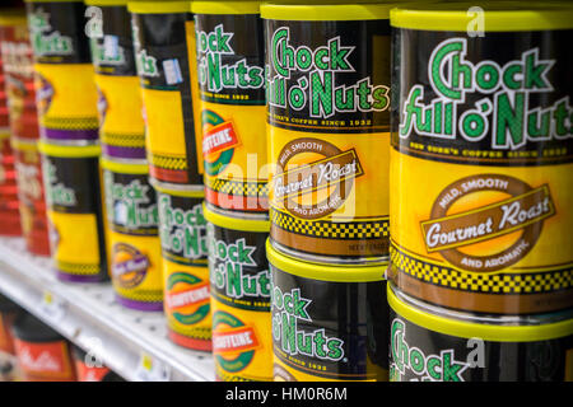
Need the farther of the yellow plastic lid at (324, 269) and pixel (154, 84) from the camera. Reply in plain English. Pixel (154, 84), by depth.
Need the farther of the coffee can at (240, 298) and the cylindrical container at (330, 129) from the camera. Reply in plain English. The coffee can, by depth.
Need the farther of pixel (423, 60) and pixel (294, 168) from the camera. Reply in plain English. Pixel (294, 168), by depth.
